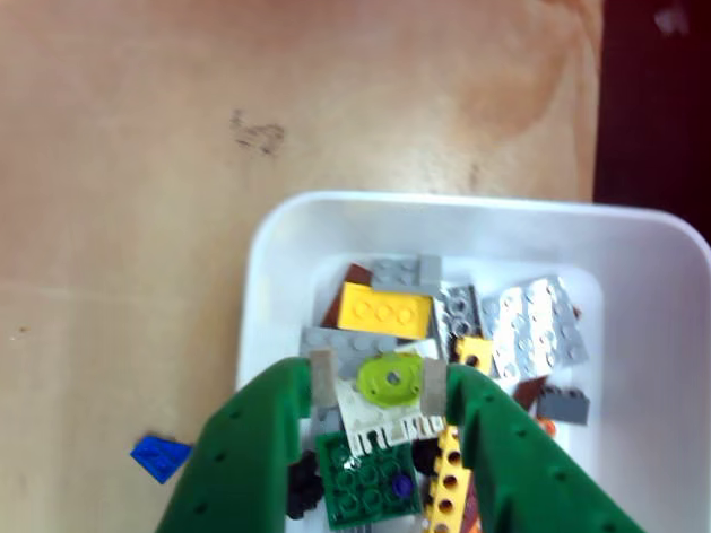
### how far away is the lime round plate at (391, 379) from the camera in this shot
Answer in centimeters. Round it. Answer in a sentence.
The estimated depth of the lime round plate at (391, 379) from the camera is 17 centimeters.

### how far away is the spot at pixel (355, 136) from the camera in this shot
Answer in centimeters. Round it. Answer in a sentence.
The estimated depth of the spot at pixel (355, 136) from the camera is 22 centimeters.

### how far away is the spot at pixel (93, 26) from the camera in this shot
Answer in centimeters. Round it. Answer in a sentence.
The estimated depth of the spot at pixel (93, 26) from the camera is 22 centimeters.

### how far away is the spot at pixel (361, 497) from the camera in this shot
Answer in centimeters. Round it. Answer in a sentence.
The estimated depth of the spot at pixel (361, 497) from the camera is 16 centimeters.

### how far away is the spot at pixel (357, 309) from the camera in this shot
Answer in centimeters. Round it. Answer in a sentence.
The estimated depth of the spot at pixel (357, 309) from the camera is 18 centimeters.

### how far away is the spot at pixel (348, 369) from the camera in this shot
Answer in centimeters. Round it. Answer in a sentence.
The estimated depth of the spot at pixel (348, 369) from the camera is 17 centimeters.

